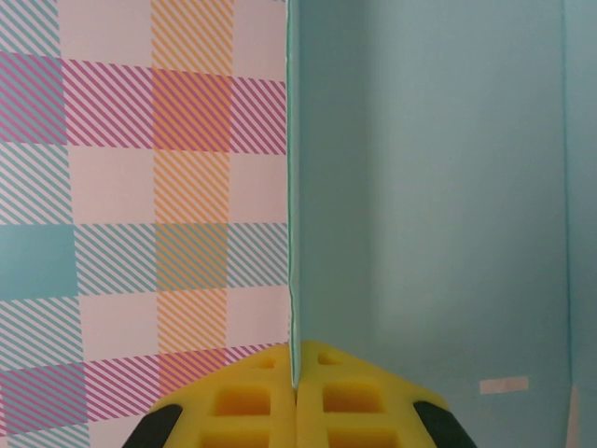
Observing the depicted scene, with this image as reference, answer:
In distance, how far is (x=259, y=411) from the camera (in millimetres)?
74

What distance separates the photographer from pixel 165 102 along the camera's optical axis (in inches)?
16.11

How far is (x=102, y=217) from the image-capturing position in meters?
0.415

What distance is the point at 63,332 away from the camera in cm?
42.9

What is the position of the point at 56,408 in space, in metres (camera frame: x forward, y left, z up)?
(0.445, 0.291, -0.225)

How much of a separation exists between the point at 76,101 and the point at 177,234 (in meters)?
0.179

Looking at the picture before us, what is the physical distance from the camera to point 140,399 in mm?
476

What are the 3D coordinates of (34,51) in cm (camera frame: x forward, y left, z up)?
(36.3, 25.9, 17.3)

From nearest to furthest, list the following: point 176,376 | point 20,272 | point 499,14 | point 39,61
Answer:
point 499,14 < point 39,61 < point 20,272 < point 176,376

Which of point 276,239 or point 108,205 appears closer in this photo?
point 108,205

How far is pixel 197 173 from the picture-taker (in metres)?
0.437

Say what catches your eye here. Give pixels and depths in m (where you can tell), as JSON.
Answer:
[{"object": "teal paper box", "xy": [429, 186]}, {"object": "small pale strip", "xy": [504, 385]}, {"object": "plaid wall", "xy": [139, 186], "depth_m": 0.420}]

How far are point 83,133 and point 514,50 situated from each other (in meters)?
0.404

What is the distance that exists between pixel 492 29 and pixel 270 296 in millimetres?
421

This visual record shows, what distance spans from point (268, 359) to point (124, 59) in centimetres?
40.8

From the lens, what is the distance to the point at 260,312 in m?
0.502

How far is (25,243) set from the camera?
39.7 centimetres

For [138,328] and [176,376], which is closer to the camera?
[138,328]
